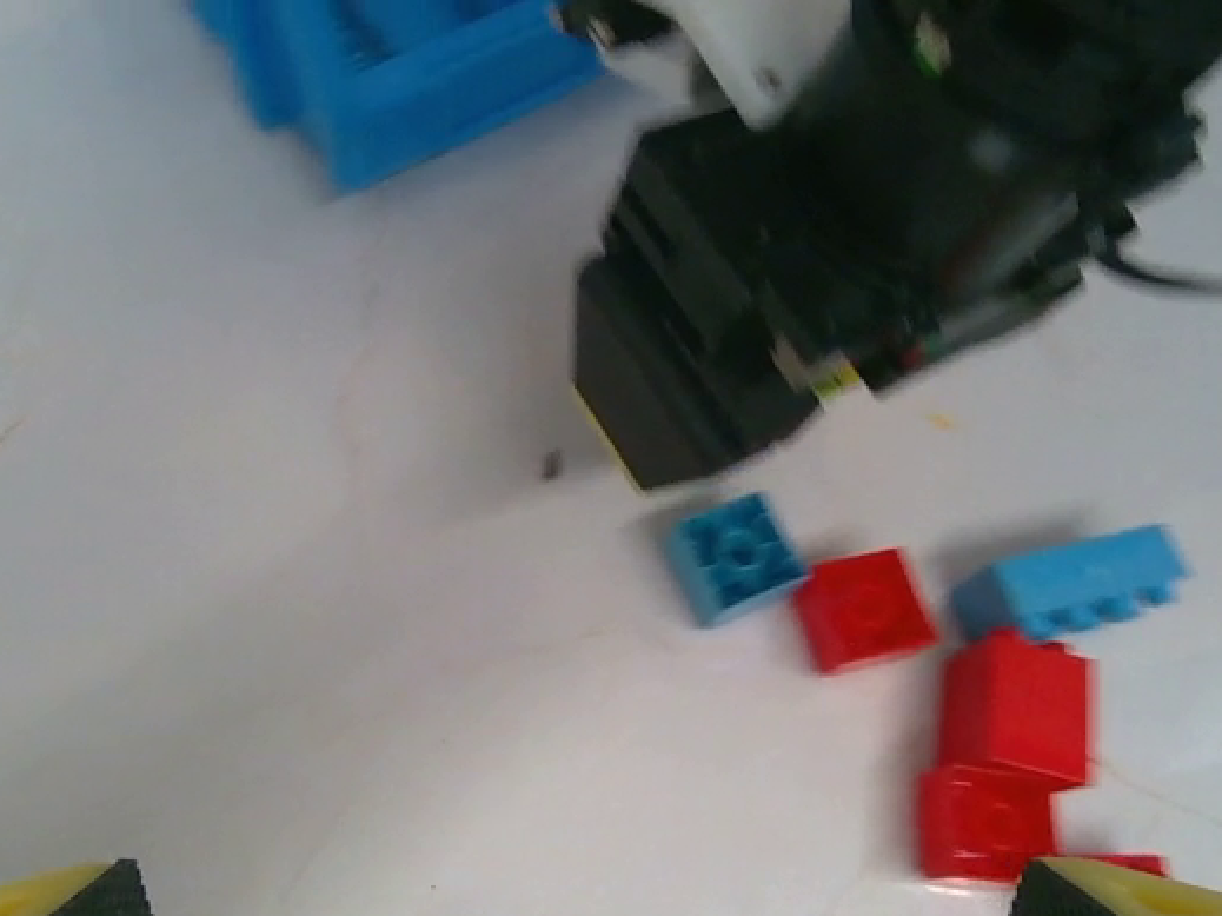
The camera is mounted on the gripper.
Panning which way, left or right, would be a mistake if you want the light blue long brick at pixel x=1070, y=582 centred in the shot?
left
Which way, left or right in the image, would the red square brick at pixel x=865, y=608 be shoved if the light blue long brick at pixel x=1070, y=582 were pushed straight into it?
left
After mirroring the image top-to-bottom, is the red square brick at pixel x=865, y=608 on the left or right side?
right
